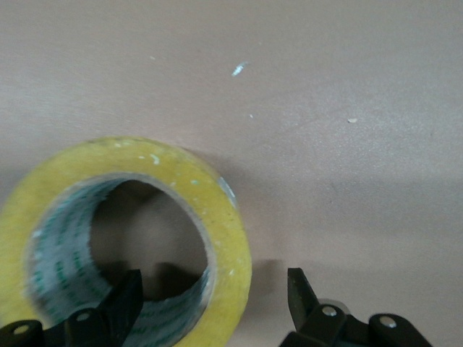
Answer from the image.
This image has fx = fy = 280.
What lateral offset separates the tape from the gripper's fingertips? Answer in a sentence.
My estimate is 73 mm left.
